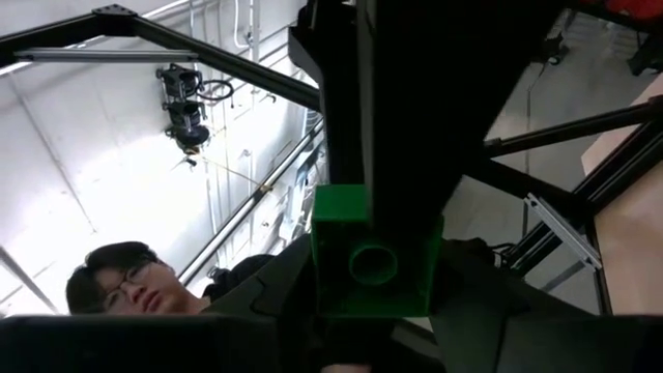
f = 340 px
Q: Tell me if the surface at (196, 201) is nearer to the camera than 3 m. Format: JSON
A: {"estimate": false}
Q: Which is farther from the spot the photo was taken from, the surface at (164, 214) or the surface at (15, 176)? Format: JSON
A: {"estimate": "surface at (164, 214)"}
Q: How far is the surface at (609, 197) to the surface at (196, 201) (metres)? Format: JSON
A: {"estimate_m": 3.55}
Q: Tell me the distance from the camera to the surface at (609, 197). In metres, please. Format: JSON
A: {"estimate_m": 0.54}
Q: From the viewpoint of this shot, is the surface at (144, 141) under 1 m away? Format: JSON
A: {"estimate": false}
Q: What distance is the surface at (602, 69) from the camera at (metres)? Format: JSON
A: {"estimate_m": 2.65}
Q: distance from camera to the surface at (110, 112) (metres)? Format: JSON
A: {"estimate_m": 2.27}
